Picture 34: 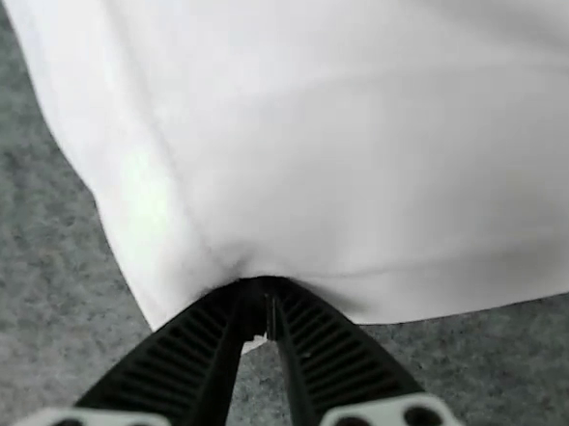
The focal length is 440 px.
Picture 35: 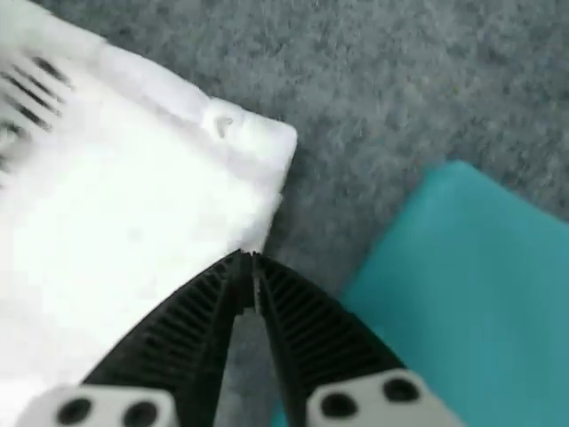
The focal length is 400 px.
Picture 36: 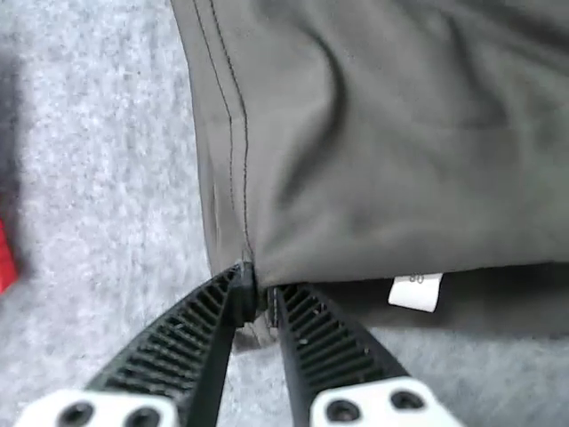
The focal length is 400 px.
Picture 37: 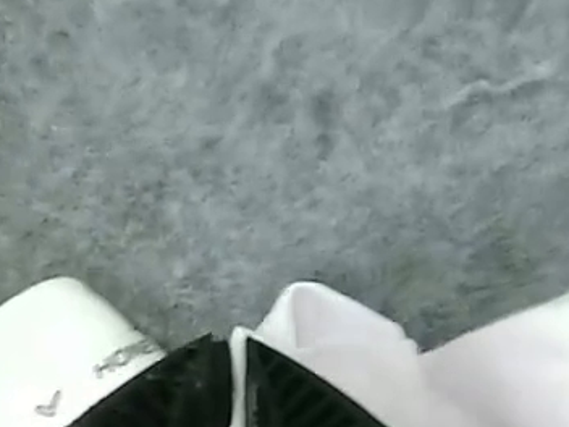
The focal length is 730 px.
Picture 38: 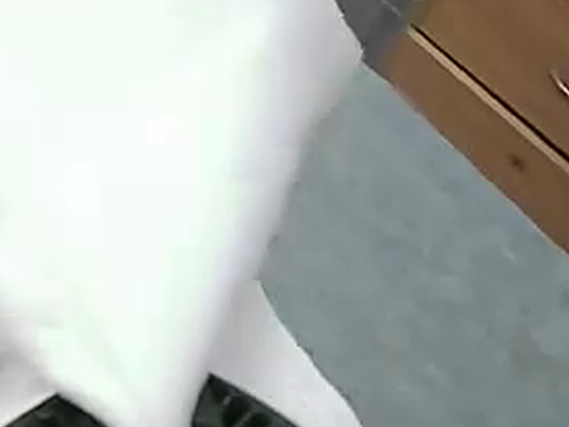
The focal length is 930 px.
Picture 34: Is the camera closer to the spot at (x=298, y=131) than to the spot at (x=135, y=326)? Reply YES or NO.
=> YES
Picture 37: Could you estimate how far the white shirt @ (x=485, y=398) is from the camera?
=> 0.133 meters
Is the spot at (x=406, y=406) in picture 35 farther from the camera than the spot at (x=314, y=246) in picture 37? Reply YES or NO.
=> NO
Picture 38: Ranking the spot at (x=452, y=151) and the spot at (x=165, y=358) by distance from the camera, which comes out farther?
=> the spot at (x=452, y=151)
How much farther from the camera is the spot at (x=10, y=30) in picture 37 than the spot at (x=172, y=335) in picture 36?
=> 0.043 meters
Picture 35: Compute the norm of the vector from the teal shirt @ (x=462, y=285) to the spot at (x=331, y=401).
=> 0.065 meters
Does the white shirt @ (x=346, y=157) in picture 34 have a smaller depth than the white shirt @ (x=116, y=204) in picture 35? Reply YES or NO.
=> YES
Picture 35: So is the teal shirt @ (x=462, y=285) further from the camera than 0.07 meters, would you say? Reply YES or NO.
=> YES
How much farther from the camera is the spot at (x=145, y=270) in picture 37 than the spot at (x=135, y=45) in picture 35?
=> 0.028 meters
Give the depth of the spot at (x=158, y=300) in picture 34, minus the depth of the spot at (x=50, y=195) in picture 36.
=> -0.068 meters
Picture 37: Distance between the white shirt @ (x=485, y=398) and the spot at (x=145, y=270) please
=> 0.071 meters
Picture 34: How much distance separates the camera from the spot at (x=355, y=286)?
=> 0.119 meters
